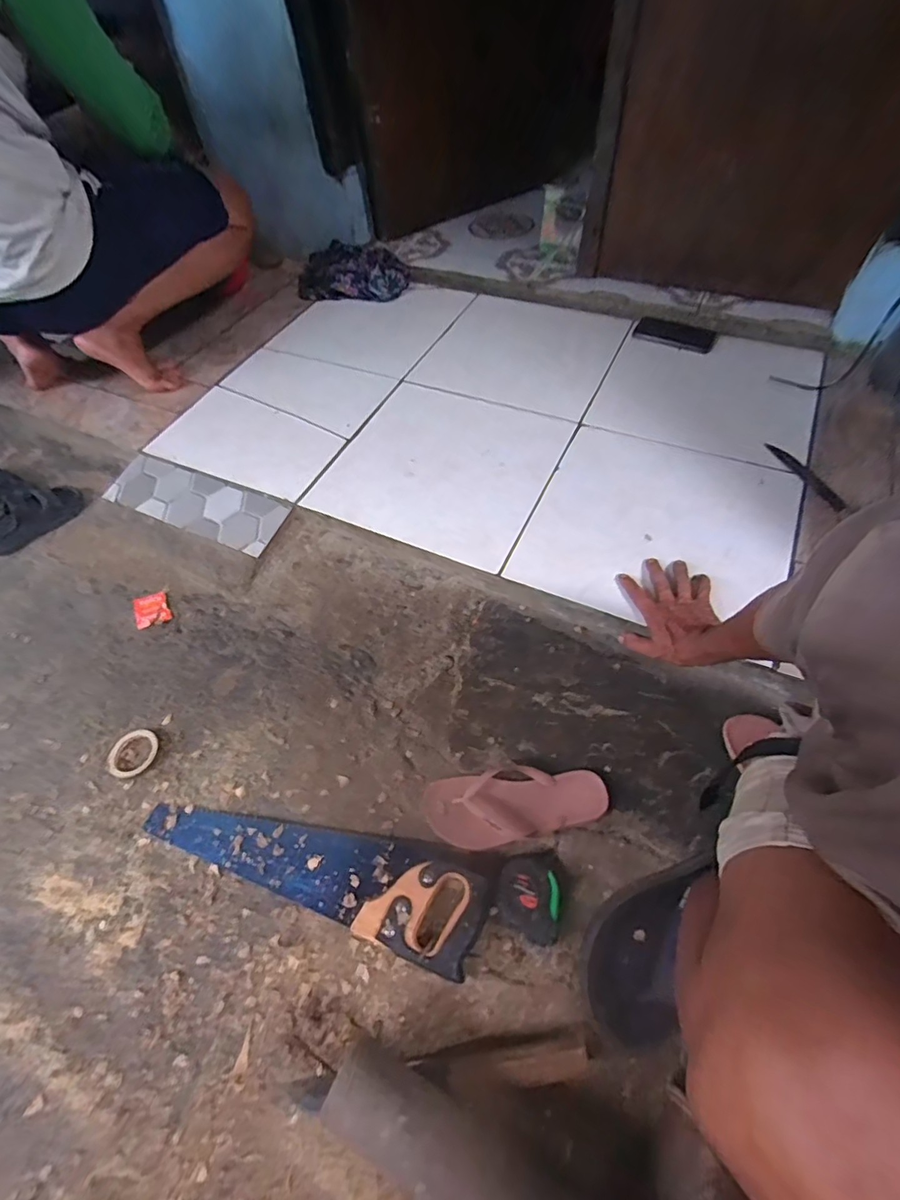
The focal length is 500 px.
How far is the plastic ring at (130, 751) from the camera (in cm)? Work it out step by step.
Edge pixels: (108, 754), (158, 754)
True size across the view ≈ 7.5 cm
Size in the image = 158 - 108 = 50 px
Distance = focal length * true size / size in the image = 500 * 7.5 / 50 = 75.0 cm
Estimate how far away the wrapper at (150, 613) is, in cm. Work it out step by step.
Edge pixels: (133, 618), (170, 607)
True size across the view ≈ 6.7 cm
Size in the image = sqrt((170 - 133)^2 + (618 - 607)^2) = 39 px
Distance = focal length * true size / size in the image = 500 * 6.7 / 39 = 85.9 cm
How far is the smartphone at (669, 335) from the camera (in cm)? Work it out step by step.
Edge pixels: (635, 325), (715, 344)
True size across the view ≈ 18.2 cm
Size in the image = sqrt((715 - 635)^2 + (344 - 325)^2) = 82 px
Distance = focal length * true size / size in the image = 500 * 18.2 / 82 = 111.0 cm
